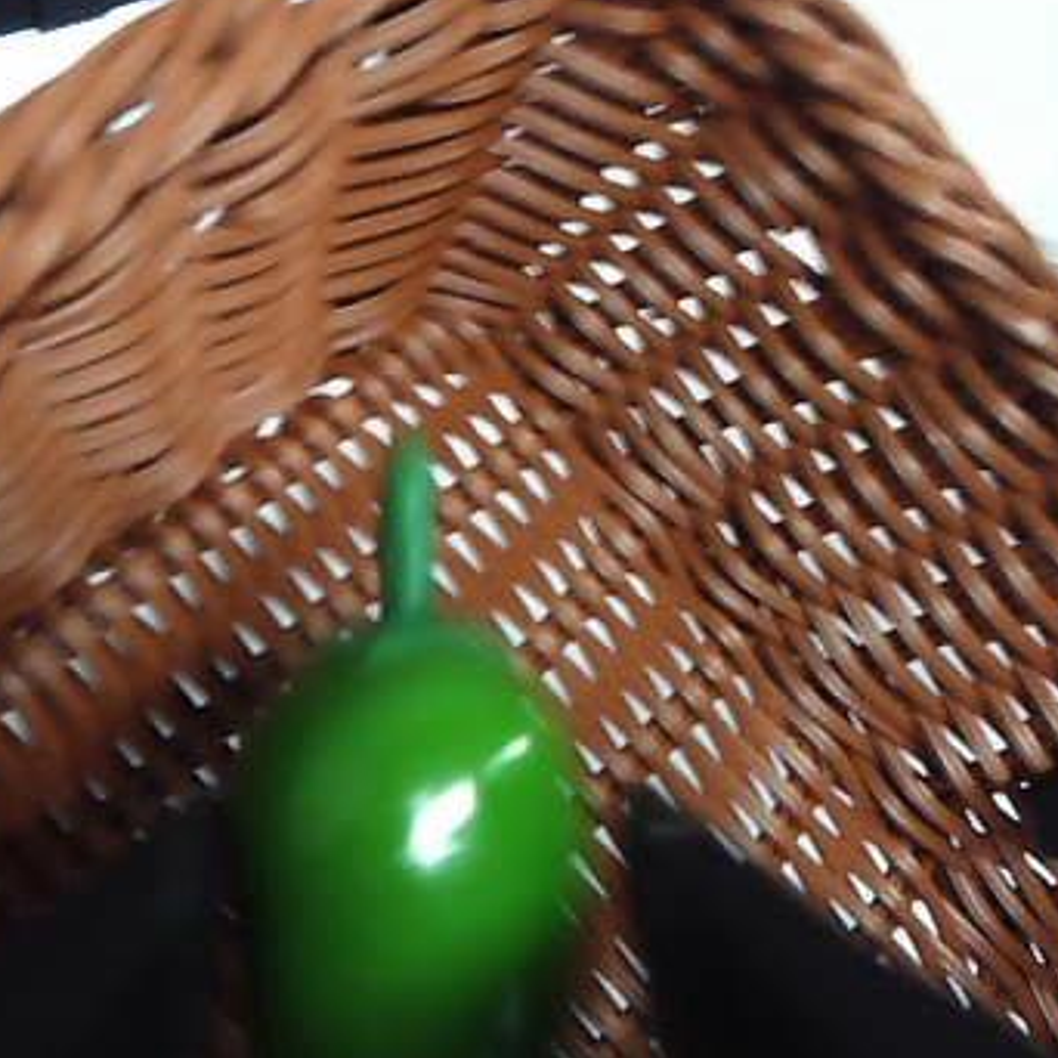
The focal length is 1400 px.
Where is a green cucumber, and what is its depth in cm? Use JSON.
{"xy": [403, 846], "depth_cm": 11.8}
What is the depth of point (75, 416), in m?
0.201
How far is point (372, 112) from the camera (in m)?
0.200
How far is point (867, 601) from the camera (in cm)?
24.1
